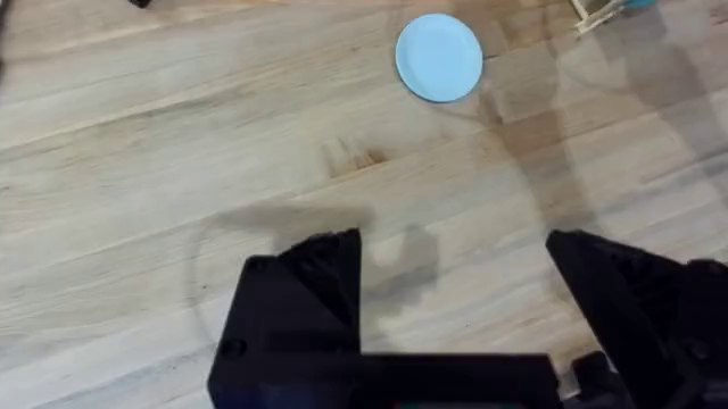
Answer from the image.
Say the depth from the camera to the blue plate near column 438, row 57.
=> roughly 53.0cm
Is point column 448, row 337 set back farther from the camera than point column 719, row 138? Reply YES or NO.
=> NO
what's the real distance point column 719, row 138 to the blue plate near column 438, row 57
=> roughly 42.7cm
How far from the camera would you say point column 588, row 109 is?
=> roughly 56.3cm
